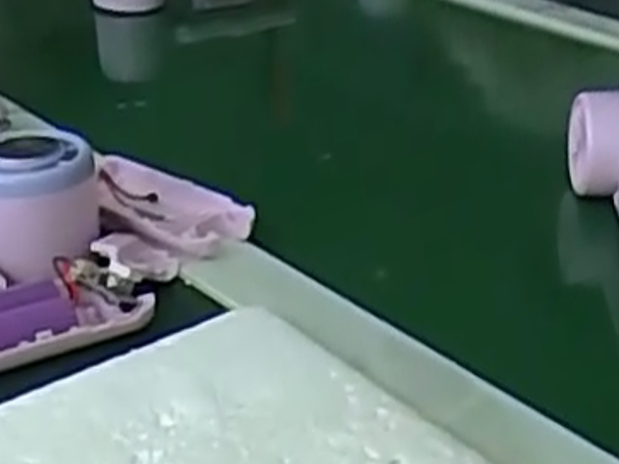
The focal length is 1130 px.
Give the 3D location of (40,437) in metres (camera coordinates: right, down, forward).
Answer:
(-0.092, 0.071, 0.396)

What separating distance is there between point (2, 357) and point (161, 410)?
74mm

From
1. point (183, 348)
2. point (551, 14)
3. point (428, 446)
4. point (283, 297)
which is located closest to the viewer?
point (428, 446)

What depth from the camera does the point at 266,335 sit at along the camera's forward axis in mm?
449

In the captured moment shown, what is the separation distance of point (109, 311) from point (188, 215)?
0.091 meters

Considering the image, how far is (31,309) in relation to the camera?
451 mm

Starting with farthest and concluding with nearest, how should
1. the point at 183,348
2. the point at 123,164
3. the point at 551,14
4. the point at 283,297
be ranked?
the point at 551,14, the point at 123,164, the point at 283,297, the point at 183,348

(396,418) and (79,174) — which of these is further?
(79,174)

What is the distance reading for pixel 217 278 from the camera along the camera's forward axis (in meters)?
0.517

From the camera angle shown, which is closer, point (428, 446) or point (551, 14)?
point (428, 446)

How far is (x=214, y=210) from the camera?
0.544m

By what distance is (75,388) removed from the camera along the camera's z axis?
0.423 m

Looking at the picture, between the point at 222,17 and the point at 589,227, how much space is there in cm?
46.6

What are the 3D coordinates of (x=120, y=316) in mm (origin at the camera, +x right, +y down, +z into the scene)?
(-77, 35, 468)

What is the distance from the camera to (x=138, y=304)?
0.474 meters

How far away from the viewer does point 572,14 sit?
2.858 feet

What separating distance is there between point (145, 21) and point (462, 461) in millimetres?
601

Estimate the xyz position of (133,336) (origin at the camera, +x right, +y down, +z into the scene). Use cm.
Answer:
(-7.0, 4.2, 46.1)

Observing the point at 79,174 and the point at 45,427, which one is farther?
the point at 79,174

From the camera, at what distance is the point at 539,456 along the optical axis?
397 mm

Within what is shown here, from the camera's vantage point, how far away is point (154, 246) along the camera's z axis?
20.76 inches

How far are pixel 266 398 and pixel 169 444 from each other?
0.040 metres

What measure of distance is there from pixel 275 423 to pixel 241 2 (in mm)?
625
